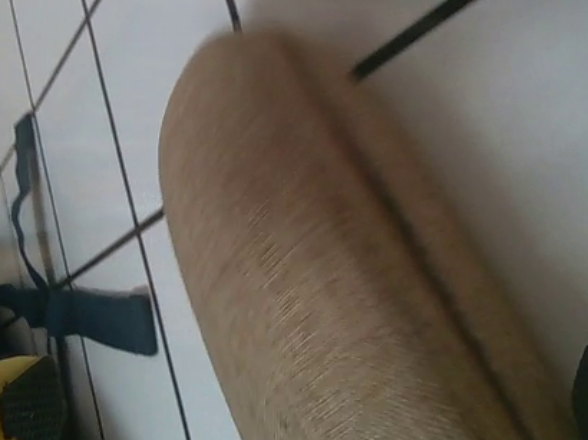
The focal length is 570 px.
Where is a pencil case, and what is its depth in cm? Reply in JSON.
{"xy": [306, 298], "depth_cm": 10.8}
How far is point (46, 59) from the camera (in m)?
0.30
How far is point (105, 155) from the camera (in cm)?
25.2
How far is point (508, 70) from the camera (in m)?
0.11
